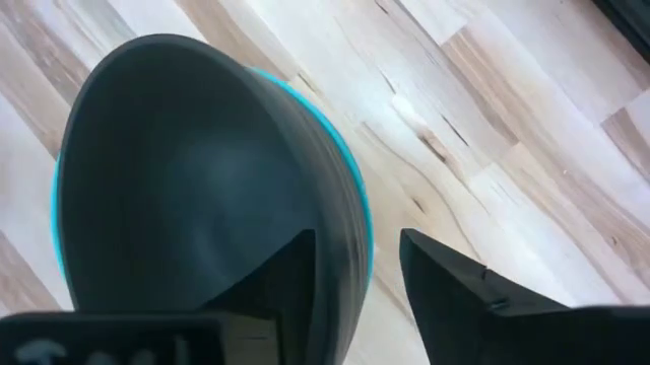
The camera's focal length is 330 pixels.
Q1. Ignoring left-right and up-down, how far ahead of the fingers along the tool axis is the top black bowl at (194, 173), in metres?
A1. The forward distance from the fingertips along the tool axis to the top black bowl at (194, 173) is 0.060 metres.

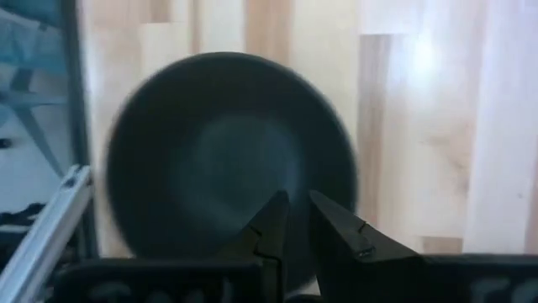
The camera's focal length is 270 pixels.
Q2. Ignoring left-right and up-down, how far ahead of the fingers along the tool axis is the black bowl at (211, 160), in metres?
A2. The forward distance from the fingertips along the tool axis to the black bowl at (211, 160) is 0.086 metres.

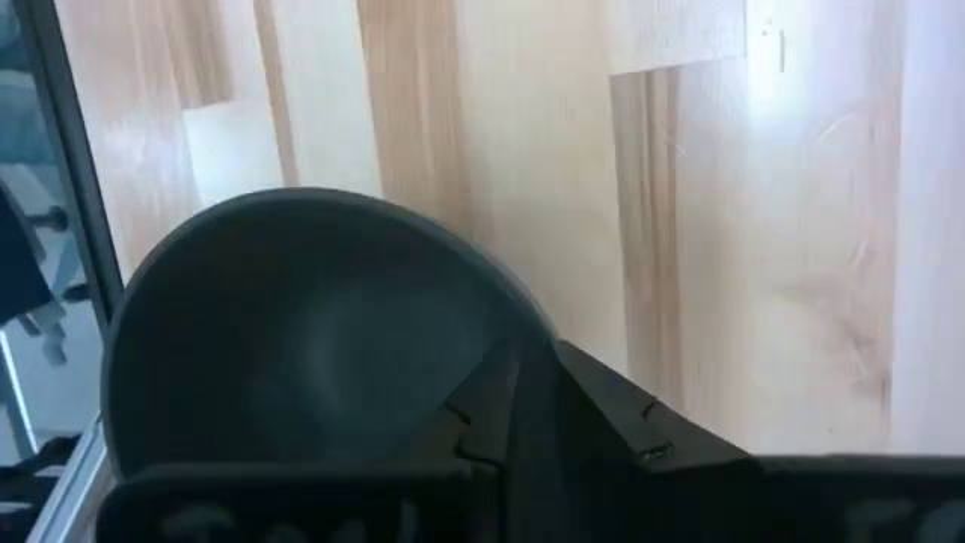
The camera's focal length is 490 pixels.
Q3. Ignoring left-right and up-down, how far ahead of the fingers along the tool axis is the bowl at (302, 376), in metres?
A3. The forward distance from the fingertips along the tool axis to the bowl at (302, 376) is 0.058 metres.

